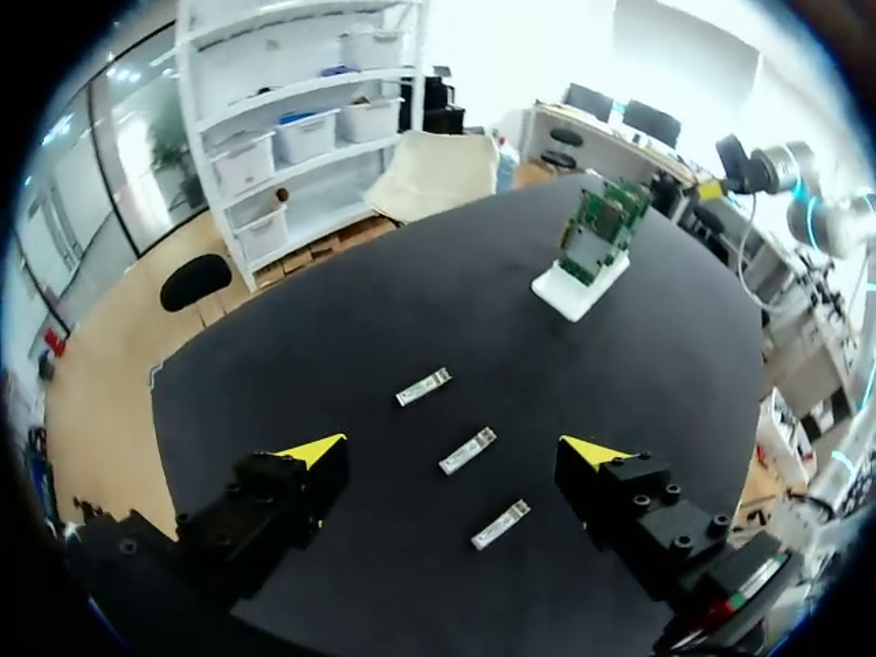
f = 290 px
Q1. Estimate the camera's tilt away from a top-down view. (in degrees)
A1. 37 deg

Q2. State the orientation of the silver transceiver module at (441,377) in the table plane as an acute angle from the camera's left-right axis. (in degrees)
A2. 35 deg

